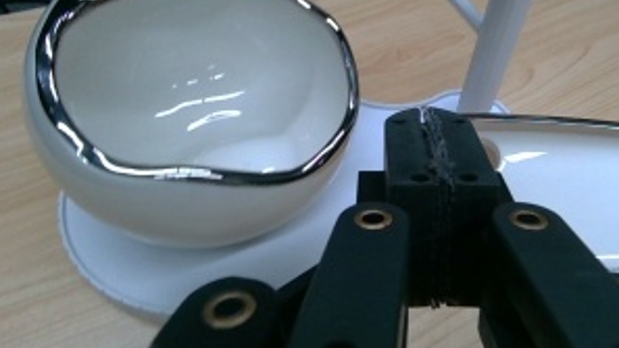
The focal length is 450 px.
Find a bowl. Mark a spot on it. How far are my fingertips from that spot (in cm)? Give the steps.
Where the fingertips would meet: pixel (418, 151), depth ≈ 11.4 cm
Bowl: pixel (190, 73), depth ≈ 23.9 cm
Forward = object depth − fingertip depth = 23.9 − 11.4 = 12.5 cm
Right of the fingertips ≈ -11.0 cm
Down from the fingertips ≈ -3.3 cm
Distance = √(forward² + right² + down²) = √(12.5² + (-11.0)² + (-3.3)²) = 17.0 cm
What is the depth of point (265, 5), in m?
0.23
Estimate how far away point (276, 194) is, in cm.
17.5
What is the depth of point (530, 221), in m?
0.07
